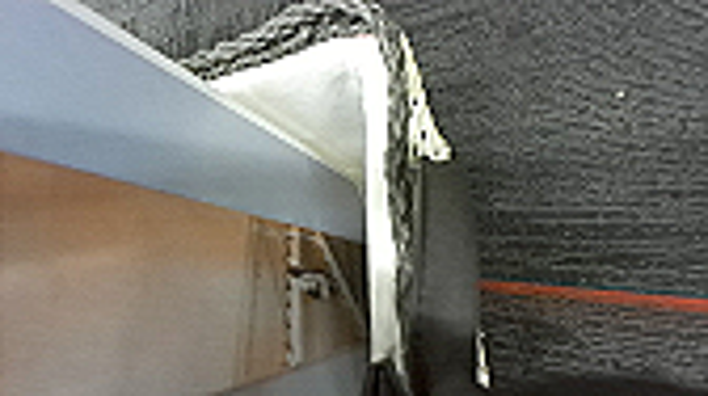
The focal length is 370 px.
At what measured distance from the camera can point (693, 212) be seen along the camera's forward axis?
0.710ft

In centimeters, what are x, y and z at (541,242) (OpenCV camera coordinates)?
(13.7, 2.8, 25.4)

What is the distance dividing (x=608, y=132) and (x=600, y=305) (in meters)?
0.114

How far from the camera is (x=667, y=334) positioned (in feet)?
0.695

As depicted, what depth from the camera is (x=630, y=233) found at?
230mm

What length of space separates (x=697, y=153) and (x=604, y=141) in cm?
4.7

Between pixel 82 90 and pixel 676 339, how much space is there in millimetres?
315

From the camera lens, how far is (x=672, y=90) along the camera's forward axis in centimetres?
23.2

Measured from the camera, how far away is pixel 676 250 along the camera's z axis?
0.712ft

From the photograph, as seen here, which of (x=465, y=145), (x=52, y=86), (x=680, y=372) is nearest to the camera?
(x=52, y=86)

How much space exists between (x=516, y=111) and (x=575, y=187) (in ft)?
0.231

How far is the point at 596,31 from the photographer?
0.260m

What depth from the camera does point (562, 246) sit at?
247 millimetres

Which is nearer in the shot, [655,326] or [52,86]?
[52,86]

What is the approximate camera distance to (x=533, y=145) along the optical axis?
0.267 metres

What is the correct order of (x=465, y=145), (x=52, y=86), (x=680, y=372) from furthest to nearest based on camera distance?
(x=465, y=145), (x=680, y=372), (x=52, y=86)

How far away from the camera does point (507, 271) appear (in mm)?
261

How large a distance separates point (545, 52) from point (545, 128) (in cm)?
6.0

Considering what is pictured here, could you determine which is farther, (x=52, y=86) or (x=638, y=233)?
(x=638, y=233)

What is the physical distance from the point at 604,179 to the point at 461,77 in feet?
0.429

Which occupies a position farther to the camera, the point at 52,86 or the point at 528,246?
the point at 528,246

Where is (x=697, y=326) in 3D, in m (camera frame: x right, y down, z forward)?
(0.200, 0.071, 0.206)

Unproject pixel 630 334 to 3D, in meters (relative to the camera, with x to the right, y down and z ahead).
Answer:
(0.173, 0.081, 0.220)
